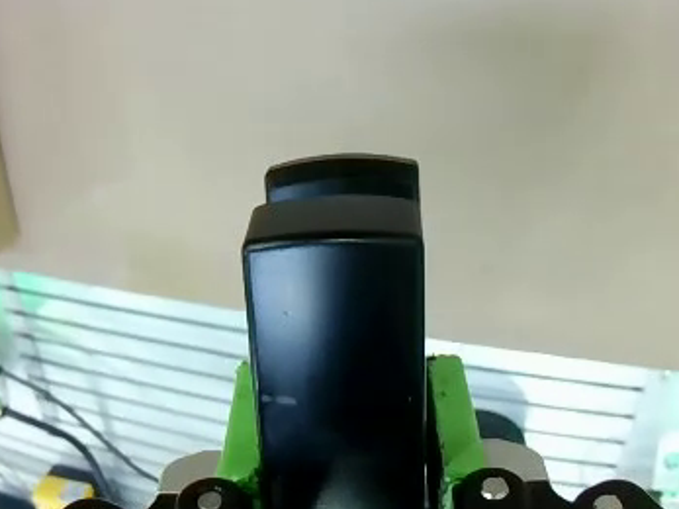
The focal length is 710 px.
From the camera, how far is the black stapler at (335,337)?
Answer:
It's roughly 11.0 cm from the lens.
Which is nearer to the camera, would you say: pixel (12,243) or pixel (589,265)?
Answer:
Closer: pixel (589,265)
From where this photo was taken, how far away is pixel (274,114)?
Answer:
It's roughly 31.9 cm from the lens.
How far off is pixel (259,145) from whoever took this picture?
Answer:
I'd say 33.0 cm.
